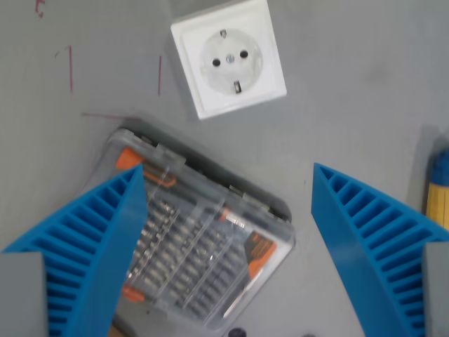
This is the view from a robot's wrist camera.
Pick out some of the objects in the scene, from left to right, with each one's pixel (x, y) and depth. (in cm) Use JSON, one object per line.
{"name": "clear plastic screwdriver set", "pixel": [210, 239], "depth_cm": 35.3}
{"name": "white power socket", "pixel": [229, 54], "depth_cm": 28.4}

